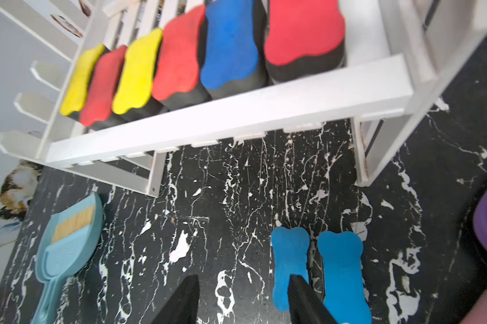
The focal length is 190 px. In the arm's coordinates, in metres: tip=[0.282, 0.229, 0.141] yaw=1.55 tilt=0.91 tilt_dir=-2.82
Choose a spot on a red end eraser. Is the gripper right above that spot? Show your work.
Red end eraser: at (305, 30)
Spot straight below the gripper: (288, 270)
Offset right in the image ~ 0.044 m
Offset up in the image ~ 0.109 m
Image right, in the arm's axes = (cos(yaw), sin(yaw)) = (cos(1.55), sin(1.55)) = (0.021, 1.000)
Image up, in the arm's axes = (-sin(yaw), cos(yaw)) = (-1.000, 0.021)
Move = offset right * image right + offset up * image up = 0.044 * (0.021, 1.000) + 0.109 * (-1.000, 0.021) = (-0.108, 0.046) m
Target = tip + move = (0.282, 0.229) + (-0.108, 0.046) = (0.174, 0.275) m
Distance to move = sqrt((-0.108)**2 + 0.046**2) = 0.117 m
Lined up (within 0.02 m)? 0.117 >= 0.02, so no
